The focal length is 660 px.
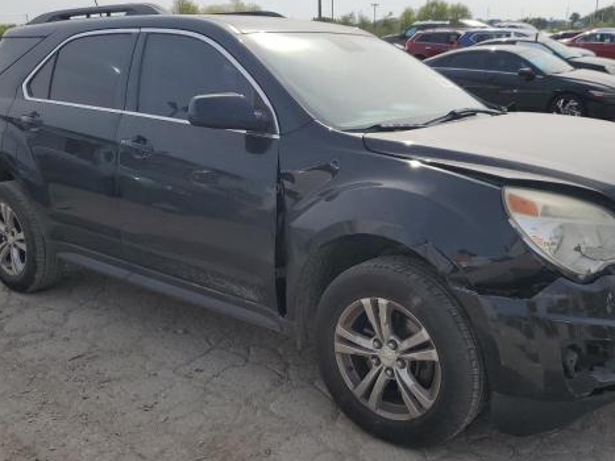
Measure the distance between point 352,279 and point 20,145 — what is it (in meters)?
2.61

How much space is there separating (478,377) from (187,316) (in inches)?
86.3

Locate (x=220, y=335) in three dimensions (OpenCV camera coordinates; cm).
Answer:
(-51, 62, 393)

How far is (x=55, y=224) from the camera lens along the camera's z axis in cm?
418

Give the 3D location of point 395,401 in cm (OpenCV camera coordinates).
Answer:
(38, 73, 284)

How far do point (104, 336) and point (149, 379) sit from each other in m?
0.66

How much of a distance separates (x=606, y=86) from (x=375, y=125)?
923cm

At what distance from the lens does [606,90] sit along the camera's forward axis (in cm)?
1075

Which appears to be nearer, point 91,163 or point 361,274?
point 361,274

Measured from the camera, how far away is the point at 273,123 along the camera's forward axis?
9.92 ft

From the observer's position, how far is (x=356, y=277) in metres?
2.72

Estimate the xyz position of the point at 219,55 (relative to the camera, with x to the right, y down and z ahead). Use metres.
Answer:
(-0.44, -0.87, 3.33)

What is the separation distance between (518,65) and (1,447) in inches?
411

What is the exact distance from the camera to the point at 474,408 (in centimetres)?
255

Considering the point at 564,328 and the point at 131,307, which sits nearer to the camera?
the point at 564,328

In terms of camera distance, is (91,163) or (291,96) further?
(91,163)

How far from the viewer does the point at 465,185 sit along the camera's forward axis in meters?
2.49

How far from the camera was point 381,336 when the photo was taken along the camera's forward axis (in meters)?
2.72

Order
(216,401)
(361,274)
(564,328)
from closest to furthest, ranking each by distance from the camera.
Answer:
(564,328) → (361,274) → (216,401)

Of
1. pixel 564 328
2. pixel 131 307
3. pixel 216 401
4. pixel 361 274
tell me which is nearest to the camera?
pixel 564 328

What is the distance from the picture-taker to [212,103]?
2.96m

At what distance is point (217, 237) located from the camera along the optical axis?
3224mm

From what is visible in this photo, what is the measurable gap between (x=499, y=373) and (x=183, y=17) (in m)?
2.43
